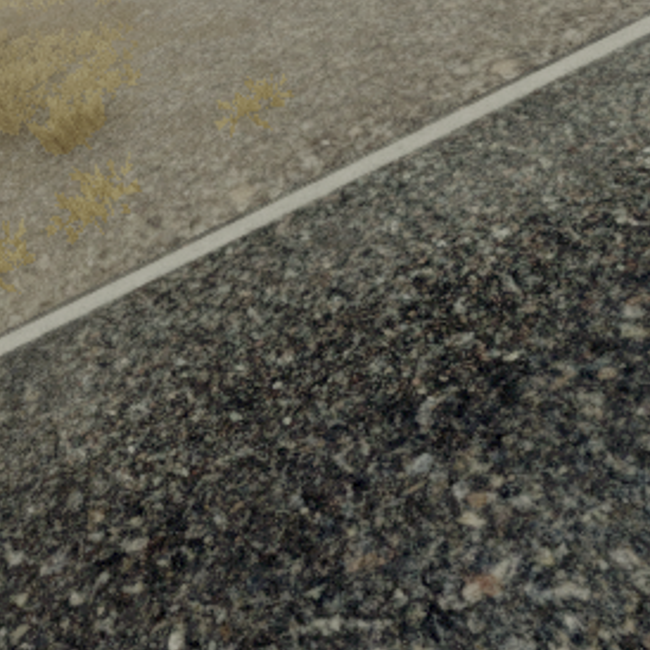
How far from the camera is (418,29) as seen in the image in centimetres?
592

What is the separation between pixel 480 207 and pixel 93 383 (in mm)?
2298

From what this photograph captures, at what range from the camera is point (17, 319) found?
4.81m

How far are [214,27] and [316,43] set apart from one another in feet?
4.13

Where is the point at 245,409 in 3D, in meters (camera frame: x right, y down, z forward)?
(-0.40, 0.38, 3.79)

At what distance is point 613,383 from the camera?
348 centimetres

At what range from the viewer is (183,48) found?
6.70m

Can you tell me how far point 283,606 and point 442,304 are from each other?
61.6 inches

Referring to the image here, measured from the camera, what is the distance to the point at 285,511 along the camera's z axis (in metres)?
3.42

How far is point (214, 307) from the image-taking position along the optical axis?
429cm

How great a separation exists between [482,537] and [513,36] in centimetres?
377

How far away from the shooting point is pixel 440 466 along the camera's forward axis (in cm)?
340

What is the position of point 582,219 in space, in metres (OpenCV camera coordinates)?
(1.23, -0.56, 4.08)

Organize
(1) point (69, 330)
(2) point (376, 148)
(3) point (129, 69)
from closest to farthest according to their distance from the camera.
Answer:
(1) point (69, 330) < (2) point (376, 148) < (3) point (129, 69)

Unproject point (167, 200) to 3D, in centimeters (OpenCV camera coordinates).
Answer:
(-113, -89, 530)

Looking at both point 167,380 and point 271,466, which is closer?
point 271,466

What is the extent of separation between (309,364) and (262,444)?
0.47 metres

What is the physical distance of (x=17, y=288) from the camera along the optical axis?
505 centimetres

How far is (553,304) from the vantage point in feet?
12.4

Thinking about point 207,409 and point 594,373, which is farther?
point 207,409

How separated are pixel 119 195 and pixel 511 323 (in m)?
3.03

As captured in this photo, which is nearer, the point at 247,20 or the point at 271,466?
the point at 271,466

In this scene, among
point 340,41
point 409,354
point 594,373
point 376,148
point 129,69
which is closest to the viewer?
point 594,373
